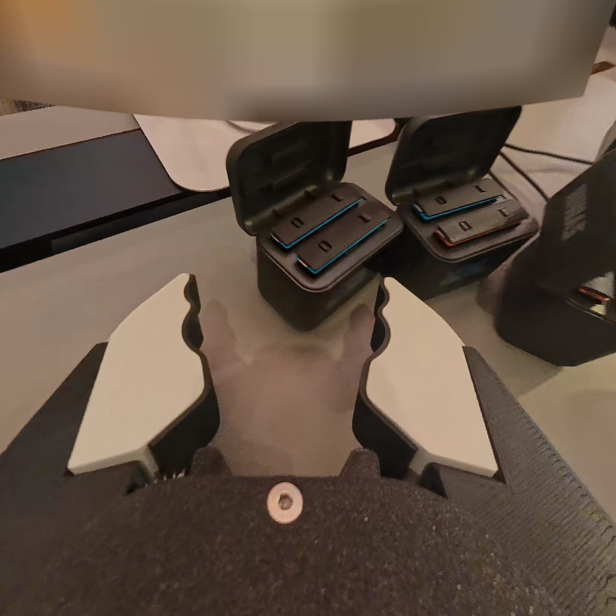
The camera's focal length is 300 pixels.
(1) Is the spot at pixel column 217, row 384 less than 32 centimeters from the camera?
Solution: yes
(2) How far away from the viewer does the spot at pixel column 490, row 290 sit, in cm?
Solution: 21.3
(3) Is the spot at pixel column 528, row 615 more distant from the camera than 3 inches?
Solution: no
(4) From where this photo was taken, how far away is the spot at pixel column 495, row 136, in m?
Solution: 0.179
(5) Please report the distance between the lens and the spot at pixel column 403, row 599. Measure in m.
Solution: 0.042
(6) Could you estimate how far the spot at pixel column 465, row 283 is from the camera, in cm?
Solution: 19.9
